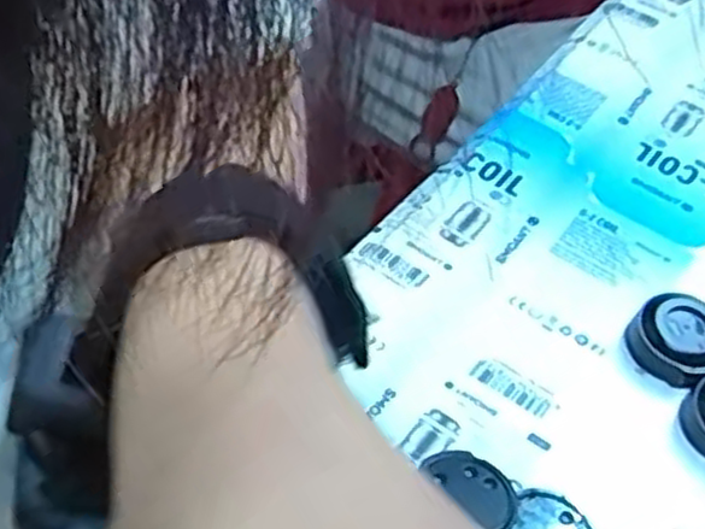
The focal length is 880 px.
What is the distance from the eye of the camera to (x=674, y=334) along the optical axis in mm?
293

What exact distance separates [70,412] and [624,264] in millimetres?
214

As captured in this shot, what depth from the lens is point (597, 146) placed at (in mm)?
364

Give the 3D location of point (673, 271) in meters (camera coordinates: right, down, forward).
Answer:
(0.113, 0.004, 0.325)

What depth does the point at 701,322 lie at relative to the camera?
0.292 m

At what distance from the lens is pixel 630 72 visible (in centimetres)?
39.7

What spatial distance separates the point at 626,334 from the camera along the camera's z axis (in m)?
0.299

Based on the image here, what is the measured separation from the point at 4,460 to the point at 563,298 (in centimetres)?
19.1

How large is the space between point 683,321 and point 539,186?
80 millimetres

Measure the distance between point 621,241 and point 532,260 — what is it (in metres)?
0.036

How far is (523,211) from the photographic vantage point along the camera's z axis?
33.5 cm

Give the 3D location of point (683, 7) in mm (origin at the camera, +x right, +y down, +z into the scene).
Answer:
(149, -114, 432)

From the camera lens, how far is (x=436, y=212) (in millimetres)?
331

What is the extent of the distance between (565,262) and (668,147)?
0.082 meters

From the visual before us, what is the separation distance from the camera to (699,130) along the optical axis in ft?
1.236

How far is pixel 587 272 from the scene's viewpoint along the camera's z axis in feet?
1.050

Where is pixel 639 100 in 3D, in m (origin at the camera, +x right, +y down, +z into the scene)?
(0.117, -0.066, 0.387)
